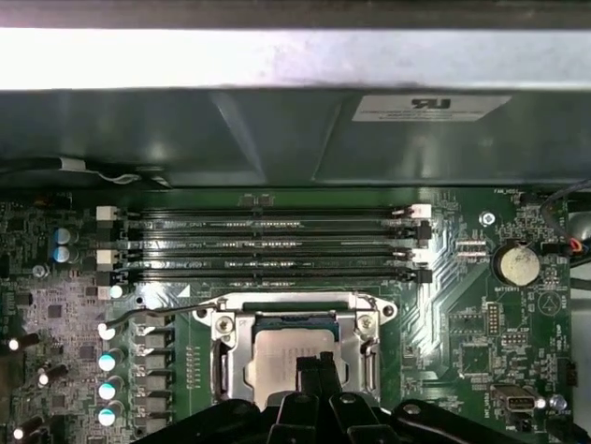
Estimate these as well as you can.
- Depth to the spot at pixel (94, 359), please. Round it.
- 18 cm.
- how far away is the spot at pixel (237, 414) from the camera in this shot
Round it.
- The spot at pixel (237, 414) sits about 10 cm away.
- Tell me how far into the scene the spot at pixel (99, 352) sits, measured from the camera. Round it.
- Around 19 cm.
